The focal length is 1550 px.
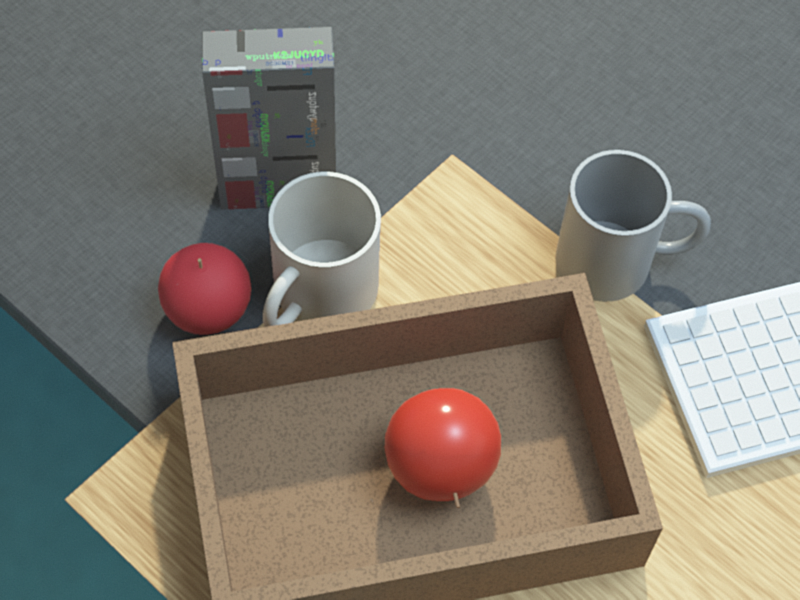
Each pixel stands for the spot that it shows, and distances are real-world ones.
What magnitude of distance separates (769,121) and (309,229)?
40.0 centimetres

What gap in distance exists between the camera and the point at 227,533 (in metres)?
1.094

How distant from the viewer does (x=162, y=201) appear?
4.050 ft

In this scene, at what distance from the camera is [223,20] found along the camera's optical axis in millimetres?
1326

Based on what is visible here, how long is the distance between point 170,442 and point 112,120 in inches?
11.68

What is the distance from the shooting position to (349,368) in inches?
45.27

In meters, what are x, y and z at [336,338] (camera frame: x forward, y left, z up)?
(1.104, 0.045, -0.027)

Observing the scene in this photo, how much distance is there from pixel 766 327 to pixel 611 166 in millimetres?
170

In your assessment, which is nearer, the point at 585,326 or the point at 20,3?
the point at 585,326

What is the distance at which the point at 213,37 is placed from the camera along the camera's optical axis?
3.582ft

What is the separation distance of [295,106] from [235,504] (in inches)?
11.39

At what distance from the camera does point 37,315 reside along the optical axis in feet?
3.874

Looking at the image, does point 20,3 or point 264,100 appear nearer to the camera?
point 264,100

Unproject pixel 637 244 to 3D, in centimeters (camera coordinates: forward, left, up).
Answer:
(112.8, -17.3, 4.0)

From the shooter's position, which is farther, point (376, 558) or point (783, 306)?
point (783, 306)

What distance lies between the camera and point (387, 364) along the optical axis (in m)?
1.157

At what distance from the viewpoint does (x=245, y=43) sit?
1090 millimetres
